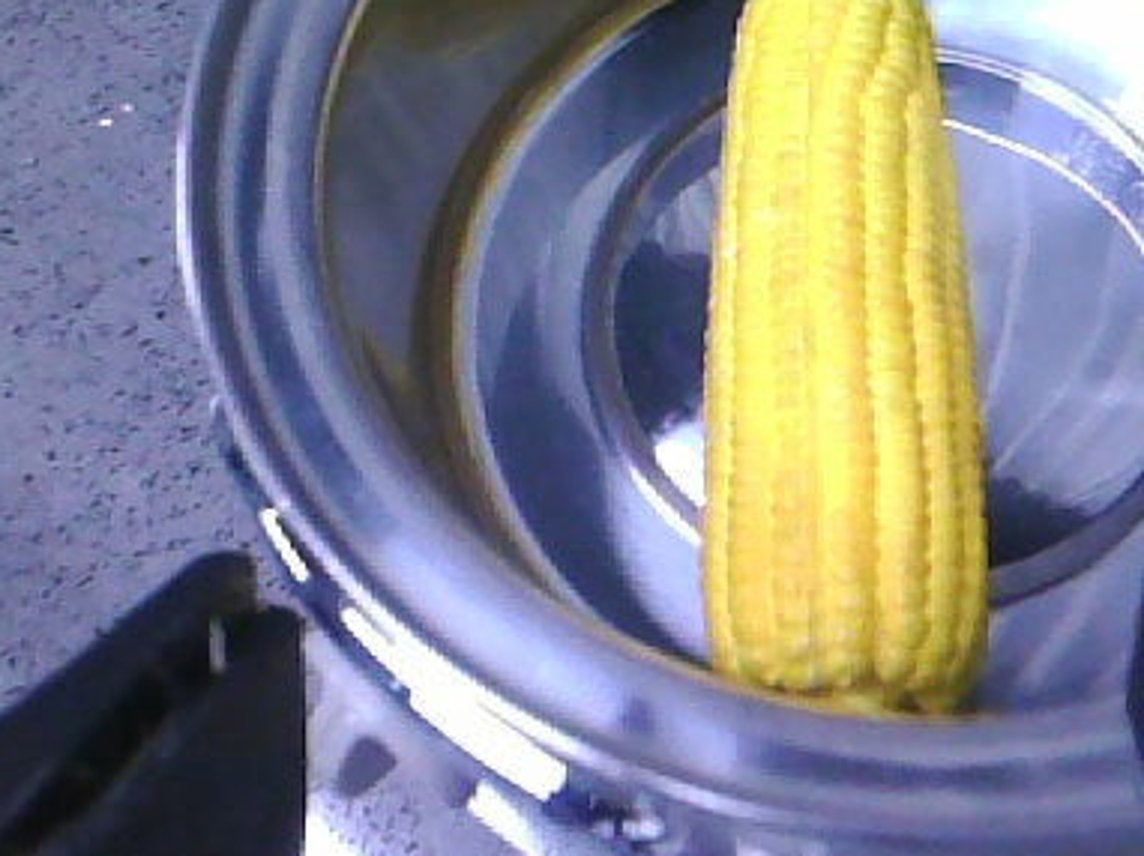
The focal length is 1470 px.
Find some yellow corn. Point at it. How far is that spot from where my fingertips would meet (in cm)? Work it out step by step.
Where the fingertips would meet: at (717, 648), depth ≈ 11.7 cm
Yellow corn: at (846, 540), depth ≈ 21.7 cm
Ahead = object depth - fingertip depth = 21.7 - 11.7 = 10.0 cm
Right of the fingertips ≈ 2.2 cm
Down from the fingertips ≈ 1.2 cm
Total distance = sqrt(ahead^2 + right^2 + down^2) = sqrt(10.0^2 + 2.2^2 + 1.2^2) = 10.3 cm
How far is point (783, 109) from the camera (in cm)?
28.4
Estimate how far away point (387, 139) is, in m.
0.273
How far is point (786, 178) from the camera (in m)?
0.276
